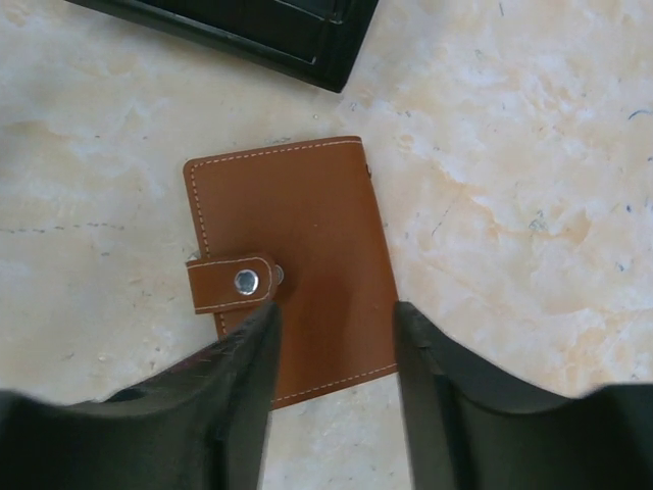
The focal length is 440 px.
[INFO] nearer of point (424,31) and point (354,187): Point (354,187).
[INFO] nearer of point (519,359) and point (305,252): Point (305,252).
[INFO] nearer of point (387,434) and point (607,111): Point (387,434).
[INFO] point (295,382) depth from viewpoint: 17.6 centimetres.
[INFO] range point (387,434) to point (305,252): 9.4 centimetres.
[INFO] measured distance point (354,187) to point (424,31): 10.0 centimetres.
